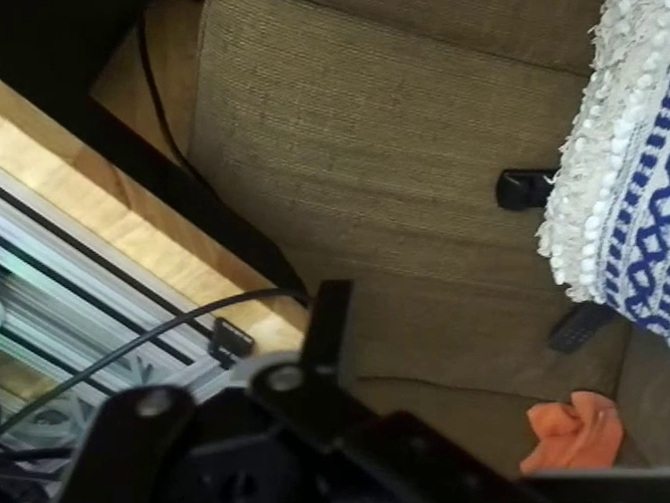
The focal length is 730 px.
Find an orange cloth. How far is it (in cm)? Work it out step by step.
Pixel: (578, 429)
Endpoints: (534, 434), (623, 427)
Span in pixels = √((623 − 534)² + (434 − 427)²) = 89 px
Physical span ≈ 13.9 cm
Depth = focal length × physical span / span in pixels = 730 × 13.9 / 89 = 114.0 cm
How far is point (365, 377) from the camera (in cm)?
108.2
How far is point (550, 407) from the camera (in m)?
1.157
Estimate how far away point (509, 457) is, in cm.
122.5
